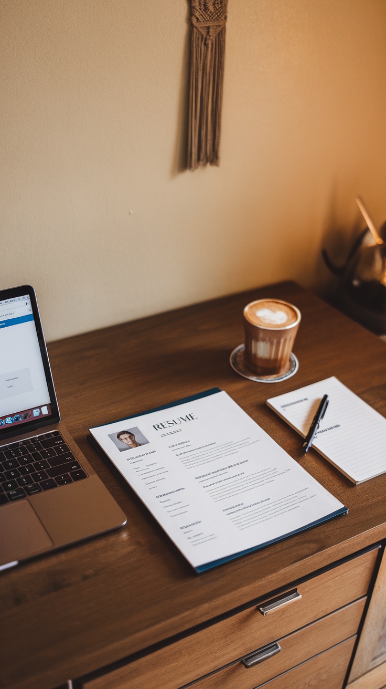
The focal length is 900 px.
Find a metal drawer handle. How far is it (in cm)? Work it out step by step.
Position in the image: (279, 602)
Edges: (259, 611), (299, 593)
Span in pixels = sqrt((299 - 259)^2 + (611 - 593)^2) = 44 px
Actual span: about 5.4 cm
Distance = focal length * actual span / span in pixels = 900 * 5.4 / 44 = 110.5 cm
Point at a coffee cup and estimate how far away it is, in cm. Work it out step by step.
Position in the image: (269, 335)
Edges: (265, 375), (274, 299)
Span in pixels = sqrt((274 - 265)^2 + (375 - 299)^2) = 77 px
Actual span: about 11.5 cm
Distance = focal length * actual span / span in pixels = 900 * 11.5 / 77 = 134.4 cm
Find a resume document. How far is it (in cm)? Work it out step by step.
Position in the image: (213, 477)
Edges: (94, 428), (319, 523)
Span in pixels = sqrt((319 - 94)^2 + (523 - 428)^2) = 244 px
Actual span: about 32.0 cm
Distance = focal length * actual span / span in pixels = 900 * 32.0 / 244 = 118.0 cm
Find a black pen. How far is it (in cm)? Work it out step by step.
Position in the image: (315, 423)
Edges: (304, 450), (326, 395)
Span in pixels = sqrt((326 - 304)^2 + (450 - 395)^2) = 59 px
Actual span: about 8.4 cm
Distance = focal length * actual span / span in pixels = 900 * 8.4 / 59 = 128.1 cm
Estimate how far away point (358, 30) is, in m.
1.489
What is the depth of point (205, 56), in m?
1.357
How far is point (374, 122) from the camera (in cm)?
161.0
